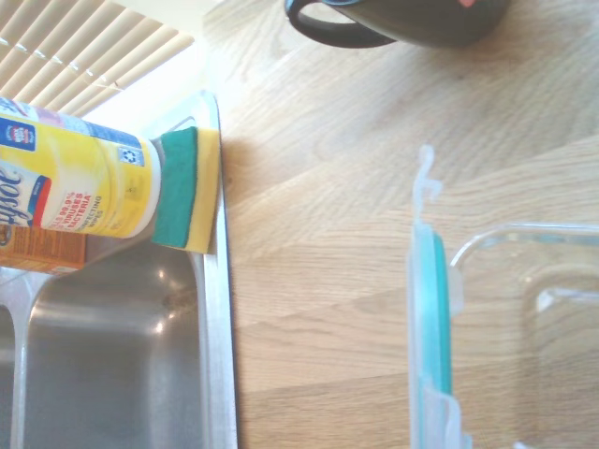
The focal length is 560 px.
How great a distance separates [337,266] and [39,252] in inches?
14.50

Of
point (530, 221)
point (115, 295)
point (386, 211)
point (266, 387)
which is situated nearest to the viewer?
point (530, 221)

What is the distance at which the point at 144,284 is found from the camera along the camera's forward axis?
584mm

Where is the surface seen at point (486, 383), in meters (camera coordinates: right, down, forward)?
(0.097, 0.085, 0.308)

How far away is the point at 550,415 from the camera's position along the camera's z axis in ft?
0.930

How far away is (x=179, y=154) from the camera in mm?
483

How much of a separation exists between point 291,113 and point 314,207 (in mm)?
82

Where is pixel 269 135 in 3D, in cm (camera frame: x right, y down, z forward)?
(-3.1, -7.6, 45.7)

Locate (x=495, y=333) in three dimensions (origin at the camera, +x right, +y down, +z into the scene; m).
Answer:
(0.102, 0.058, 0.308)

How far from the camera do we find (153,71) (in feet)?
2.092

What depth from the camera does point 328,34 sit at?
33.5 cm

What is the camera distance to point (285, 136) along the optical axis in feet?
1.453

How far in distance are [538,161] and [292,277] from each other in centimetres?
19.3

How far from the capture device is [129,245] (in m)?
0.570

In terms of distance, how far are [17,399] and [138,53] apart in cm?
45.2

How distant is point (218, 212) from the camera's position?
0.483 meters

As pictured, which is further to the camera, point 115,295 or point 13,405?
point 13,405

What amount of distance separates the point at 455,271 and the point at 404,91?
12.4cm

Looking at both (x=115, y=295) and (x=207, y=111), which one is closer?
(x=207, y=111)

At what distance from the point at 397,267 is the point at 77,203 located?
0.296 m

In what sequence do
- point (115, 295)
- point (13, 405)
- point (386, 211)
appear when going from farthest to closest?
1. point (13, 405)
2. point (115, 295)
3. point (386, 211)

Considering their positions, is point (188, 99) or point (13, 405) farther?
point (13, 405)

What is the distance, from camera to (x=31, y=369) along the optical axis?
68.9 cm
